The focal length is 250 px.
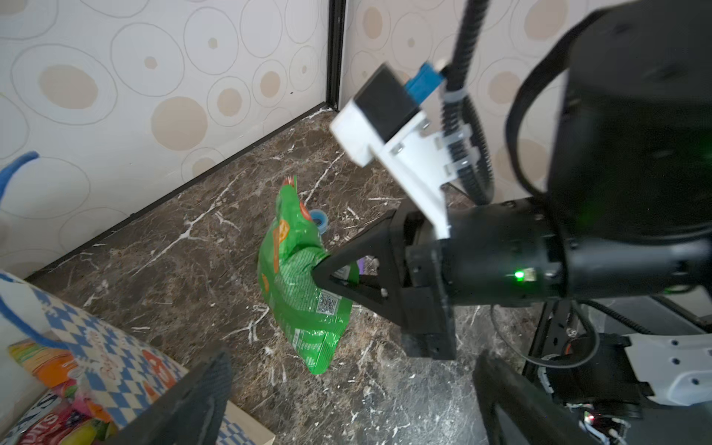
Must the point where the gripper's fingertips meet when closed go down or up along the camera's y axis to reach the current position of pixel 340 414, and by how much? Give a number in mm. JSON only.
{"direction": "down", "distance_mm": 208}

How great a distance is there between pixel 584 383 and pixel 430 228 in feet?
1.289

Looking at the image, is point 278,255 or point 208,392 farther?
point 278,255

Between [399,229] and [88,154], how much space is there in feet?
1.786

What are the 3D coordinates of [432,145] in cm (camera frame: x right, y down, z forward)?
(4.7, -4.3, 14.7)

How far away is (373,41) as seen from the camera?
616mm

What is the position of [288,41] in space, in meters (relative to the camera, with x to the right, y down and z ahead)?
(-0.150, -0.394, 0.577)

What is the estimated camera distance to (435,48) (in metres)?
0.537

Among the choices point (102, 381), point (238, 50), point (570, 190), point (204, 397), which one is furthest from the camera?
point (238, 50)

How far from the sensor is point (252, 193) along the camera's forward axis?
0.545 m

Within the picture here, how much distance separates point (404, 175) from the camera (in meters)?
0.138

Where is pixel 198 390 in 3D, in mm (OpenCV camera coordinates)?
(-46, 47, 74)

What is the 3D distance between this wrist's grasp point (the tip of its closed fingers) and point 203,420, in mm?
50

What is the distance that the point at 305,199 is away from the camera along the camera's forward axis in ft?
1.815

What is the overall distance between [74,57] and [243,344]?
44.6cm

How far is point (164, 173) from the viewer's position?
0.522 meters

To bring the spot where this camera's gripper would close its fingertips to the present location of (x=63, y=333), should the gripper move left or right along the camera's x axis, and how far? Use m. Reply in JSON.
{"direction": "left", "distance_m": 0.172}

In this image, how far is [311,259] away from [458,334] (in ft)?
1.171

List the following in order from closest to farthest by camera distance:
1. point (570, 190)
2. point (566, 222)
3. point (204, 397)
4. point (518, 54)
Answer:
point (204, 397)
point (570, 190)
point (566, 222)
point (518, 54)

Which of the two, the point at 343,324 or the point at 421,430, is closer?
the point at 343,324

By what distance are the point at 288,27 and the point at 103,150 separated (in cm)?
43.0

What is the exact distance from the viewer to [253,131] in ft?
2.103

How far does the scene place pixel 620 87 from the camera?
0.069 meters

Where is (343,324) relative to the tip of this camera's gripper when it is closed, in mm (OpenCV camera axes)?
(-7, 32, 123)

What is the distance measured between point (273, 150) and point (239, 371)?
1.480ft

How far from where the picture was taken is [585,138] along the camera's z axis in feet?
0.266

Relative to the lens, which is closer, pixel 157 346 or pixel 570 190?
pixel 570 190
